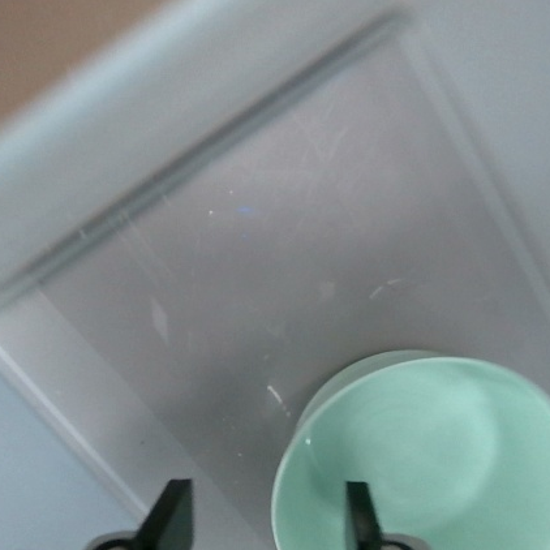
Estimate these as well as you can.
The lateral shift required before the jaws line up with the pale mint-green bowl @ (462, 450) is 0.087 metres to the right.
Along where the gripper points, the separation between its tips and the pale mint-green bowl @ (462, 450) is 0.073 metres.
